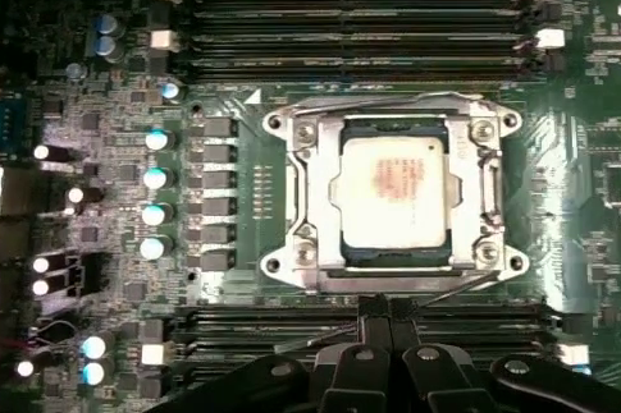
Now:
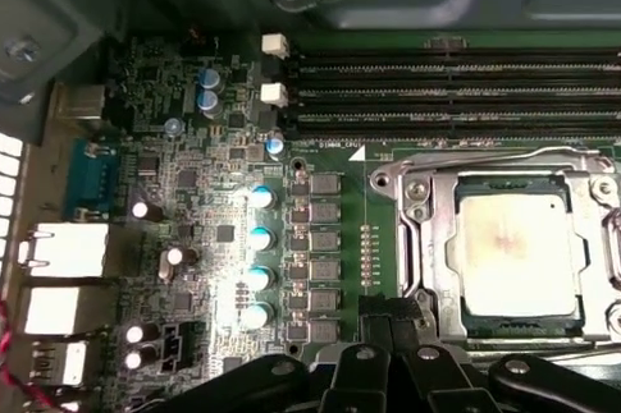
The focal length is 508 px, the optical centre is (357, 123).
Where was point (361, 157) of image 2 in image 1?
[256, 101]
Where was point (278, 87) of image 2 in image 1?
[168, 34]
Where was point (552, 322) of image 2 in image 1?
[424, 253]
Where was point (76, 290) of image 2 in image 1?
out of view
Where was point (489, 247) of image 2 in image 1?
[370, 185]
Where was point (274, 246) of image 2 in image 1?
[173, 184]
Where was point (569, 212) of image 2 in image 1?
[446, 154]
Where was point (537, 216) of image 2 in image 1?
[417, 157]
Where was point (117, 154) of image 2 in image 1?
[22, 97]
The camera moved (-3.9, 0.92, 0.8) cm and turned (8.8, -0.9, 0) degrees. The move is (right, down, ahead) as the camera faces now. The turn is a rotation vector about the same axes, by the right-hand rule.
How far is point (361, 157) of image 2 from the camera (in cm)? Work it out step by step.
Same point in image 1: (256, 101)
Lens distortion: small
Without the rotation = (256, 101) rotated by (-8.8, 0.9, 0) degrees = (264, 179)
Disparity in x = 264 - 361 = -97 px
Pixels from centre = 264 - 357 = -93 px
Depth = (focal length × move right - pixels from centre × move ahead) / disparity = (508 × (-3.9) - (-93) × 0.8) / (-97) = (-1981.2 - (-74.4)) / (-97) = -1906.8 / (-97) = 19.7 cm
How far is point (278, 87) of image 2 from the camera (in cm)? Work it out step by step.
Same point in image 1: (168, 34)
Lens distortion: small
Without the rotation = (168, 34) rotated by (-8.8, 0.9, 0) degrees = (180, 113)
Disparity in x = 180 - 278 = -98 px
Pixels from centre = 180 - 357 = -177 px
Depth = (focal length × move right - pixels from centre × move ahead) / disparity = (508 × (-3.9) - (-177) × 0.8) / (-98) = (-1981.2 - (-141.6)) / (-98) = -1839.6 / (-98) = 18.8 cm
